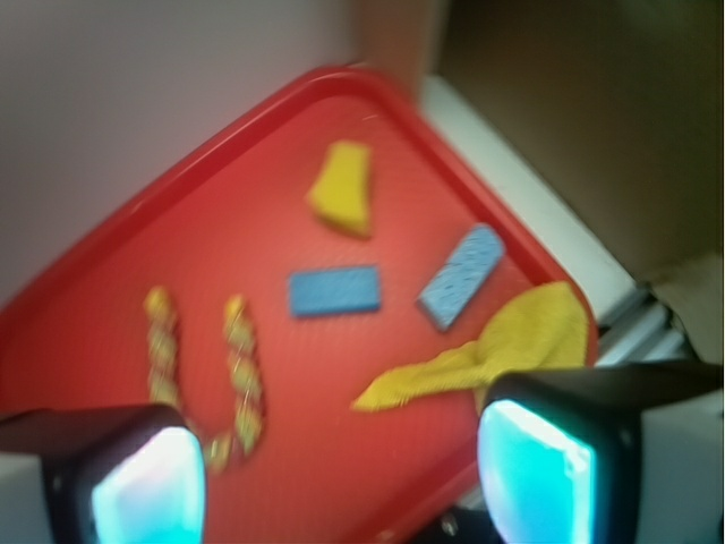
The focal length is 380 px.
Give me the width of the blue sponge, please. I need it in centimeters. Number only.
3.0
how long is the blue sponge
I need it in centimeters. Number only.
7.7
